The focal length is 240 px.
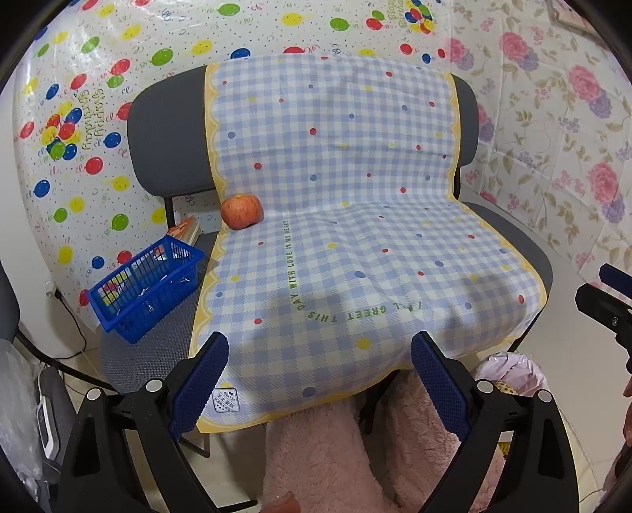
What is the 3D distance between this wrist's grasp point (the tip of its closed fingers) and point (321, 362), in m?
0.126

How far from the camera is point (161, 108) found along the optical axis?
33.4 centimetres

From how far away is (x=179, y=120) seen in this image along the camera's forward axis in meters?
0.355

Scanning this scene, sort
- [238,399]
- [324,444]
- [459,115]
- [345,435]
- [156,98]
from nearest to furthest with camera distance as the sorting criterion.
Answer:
[238,399] → [324,444] → [345,435] → [156,98] → [459,115]

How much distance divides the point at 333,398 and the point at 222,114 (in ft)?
1.646

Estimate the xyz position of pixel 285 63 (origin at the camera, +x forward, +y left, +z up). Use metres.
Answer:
(0.348, 0.064, 0.403)

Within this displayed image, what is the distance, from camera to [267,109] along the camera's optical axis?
1.254 feet

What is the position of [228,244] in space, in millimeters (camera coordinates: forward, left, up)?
(424, 163, 45)

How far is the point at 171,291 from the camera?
0.287 m

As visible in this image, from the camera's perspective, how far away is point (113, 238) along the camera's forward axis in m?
0.461

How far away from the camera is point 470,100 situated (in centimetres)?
42.6

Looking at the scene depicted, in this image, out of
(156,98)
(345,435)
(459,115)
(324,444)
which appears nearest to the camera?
(324,444)

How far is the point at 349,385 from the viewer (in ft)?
0.819

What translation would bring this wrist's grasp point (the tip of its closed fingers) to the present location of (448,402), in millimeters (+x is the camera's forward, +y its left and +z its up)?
(-63, -46, -13)

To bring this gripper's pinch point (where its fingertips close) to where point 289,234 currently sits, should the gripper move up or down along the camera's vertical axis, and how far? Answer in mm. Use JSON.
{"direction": "up", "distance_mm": 95}

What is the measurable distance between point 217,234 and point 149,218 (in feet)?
0.747

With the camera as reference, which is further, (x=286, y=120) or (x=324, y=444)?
(x=286, y=120)

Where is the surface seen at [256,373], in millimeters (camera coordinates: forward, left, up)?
(232, 64, -109)

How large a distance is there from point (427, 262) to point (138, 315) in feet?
1.357

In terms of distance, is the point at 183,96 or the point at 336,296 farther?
the point at 183,96

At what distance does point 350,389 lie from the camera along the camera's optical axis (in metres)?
0.254

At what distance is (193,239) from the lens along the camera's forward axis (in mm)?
422

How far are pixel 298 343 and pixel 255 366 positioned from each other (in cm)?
5.3

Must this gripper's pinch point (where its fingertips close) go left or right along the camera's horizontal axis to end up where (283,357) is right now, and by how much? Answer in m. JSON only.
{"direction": "left", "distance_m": 0.036}

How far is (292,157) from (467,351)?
0.451m

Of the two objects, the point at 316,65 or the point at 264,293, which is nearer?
the point at 264,293

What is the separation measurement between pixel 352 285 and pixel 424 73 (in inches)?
21.29
